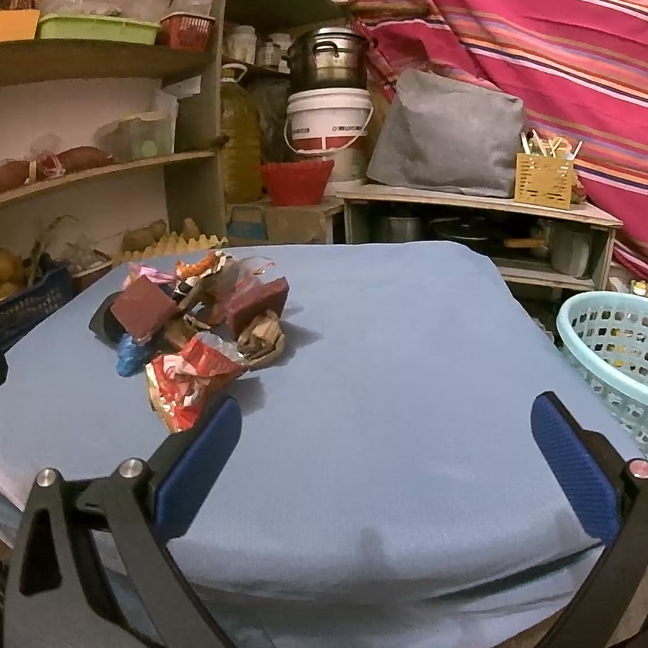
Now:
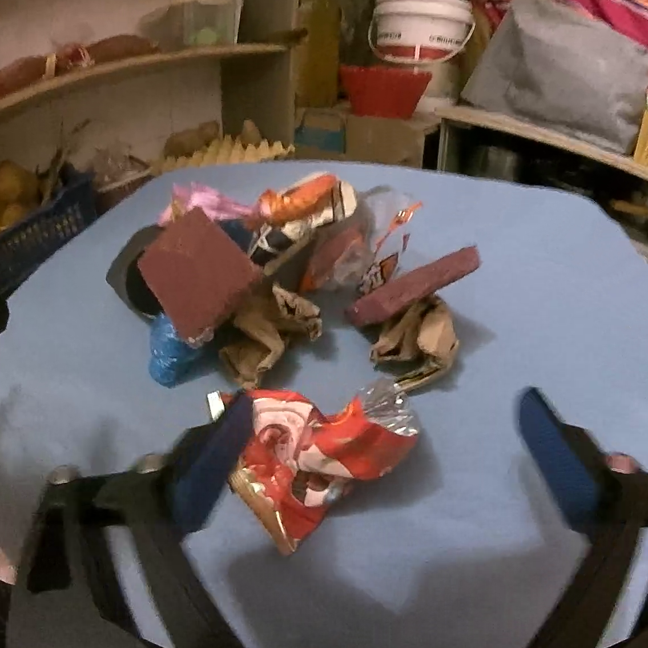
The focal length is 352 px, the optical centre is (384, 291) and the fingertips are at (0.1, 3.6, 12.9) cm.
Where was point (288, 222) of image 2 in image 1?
[188, 277]
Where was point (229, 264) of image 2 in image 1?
[159, 300]
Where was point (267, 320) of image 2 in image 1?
[182, 334]
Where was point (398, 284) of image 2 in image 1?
[236, 299]
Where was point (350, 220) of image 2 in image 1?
[224, 274]
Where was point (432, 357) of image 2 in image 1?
[262, 340]
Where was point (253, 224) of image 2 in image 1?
[172, 281]
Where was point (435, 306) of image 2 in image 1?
[266, 315]
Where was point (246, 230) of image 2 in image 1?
[169, 286]
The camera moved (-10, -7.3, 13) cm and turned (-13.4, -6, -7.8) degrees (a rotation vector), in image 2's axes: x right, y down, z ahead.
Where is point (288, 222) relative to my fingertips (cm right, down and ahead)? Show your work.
Match in image 1: (188, 277)
Lens distortion: too large to triangulate
Depth ≈ 18.2 cm
Right of the camera ≈ -5.2 cm
Down from the camera ≈ -3.7 cm
Offset = (right, down, depth) − fingertips = (-5.2, -3.7, 18.2) − (0.1, 3.6, 12.9) = (-5.3, -7.3, 5.3) cm
Would closing now pinch that exact spot? no
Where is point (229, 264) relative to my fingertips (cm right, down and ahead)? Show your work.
Match in image 1: (159, 300)
Lens distortion: large, but it has little effect on this depth
With the camera's turn undone = (159, 300) rotated by (13.4, 6, 7.8) degrees = (208, 191)
Disparity in y = 191 − 264 = -73 px
Pixels from centre = 191 − 291 = -100 px
Depth = (focal length × move down − pixels from centre × move ahead) ÷ disparity = (352 × (-7.3) − (-100) × 13) ÷ (-73) = (-2569.6 − (-1300)) ÷ (-73) = -1269.6 ÷ (-73) = 17.4 cm
Right of the camera ≈ -8.3 cm
Down from the camera ≈ -1.5 cm
Offset = (right, down, depth) − fingertips = (-8.3, -1.5, 17.4) − (0.1, 3.6, 12.9) = (-8.4, -5.1, 4.5) cm
Would closing now pinch that exact spot? no
